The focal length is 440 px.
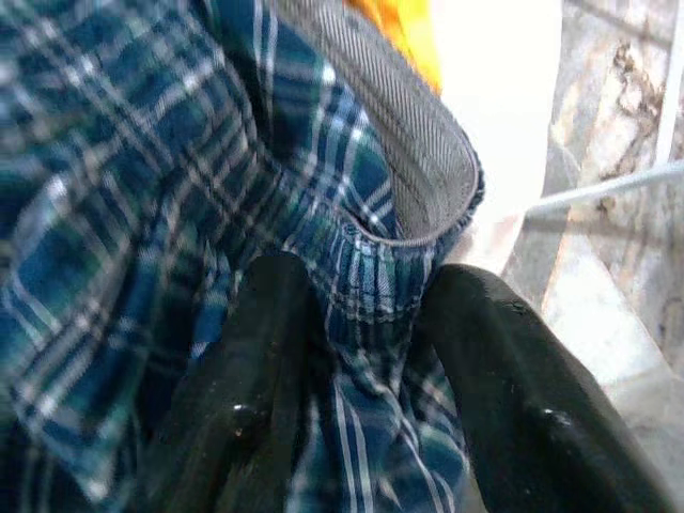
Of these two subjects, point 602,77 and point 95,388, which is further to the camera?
point 602,77

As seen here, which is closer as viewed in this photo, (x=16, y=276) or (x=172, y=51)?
(x=16, y=276)

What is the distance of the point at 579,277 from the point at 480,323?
78.4 centimetres

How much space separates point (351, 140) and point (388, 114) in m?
0.012

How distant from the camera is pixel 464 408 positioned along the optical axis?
0.246 ft

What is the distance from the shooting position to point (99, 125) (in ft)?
0.271

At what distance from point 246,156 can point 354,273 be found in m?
0.043

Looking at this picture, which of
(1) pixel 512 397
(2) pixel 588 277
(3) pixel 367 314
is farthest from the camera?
(2) pixel 588 277

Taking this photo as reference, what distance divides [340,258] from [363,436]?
36mm

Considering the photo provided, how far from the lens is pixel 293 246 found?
105 millimetres

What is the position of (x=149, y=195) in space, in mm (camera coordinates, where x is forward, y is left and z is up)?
(88, 40, 12)

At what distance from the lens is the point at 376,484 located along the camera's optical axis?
0.086 metres

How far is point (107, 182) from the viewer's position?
8.1cm

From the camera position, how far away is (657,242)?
2.525ft

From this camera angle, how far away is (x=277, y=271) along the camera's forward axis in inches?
3.47

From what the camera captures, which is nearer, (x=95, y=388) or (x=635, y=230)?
(x=95, y=388)

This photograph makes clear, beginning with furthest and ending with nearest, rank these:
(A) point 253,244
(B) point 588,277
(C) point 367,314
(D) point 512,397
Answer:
1. (B) point 588,277
2. (A) point 253,244
3. (C) point 367,314
4. (D) point 512,397

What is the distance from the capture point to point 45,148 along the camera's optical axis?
0.077 meters

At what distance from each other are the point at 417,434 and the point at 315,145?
70 millimetres

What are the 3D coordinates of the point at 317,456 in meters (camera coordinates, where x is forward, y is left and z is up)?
(0.084, 0.005, -0.039)

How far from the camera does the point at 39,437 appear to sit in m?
0.068

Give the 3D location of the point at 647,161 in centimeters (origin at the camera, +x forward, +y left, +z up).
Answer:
(80.5, -55.9, 17.5)

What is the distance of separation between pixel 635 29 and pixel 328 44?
3.477ft
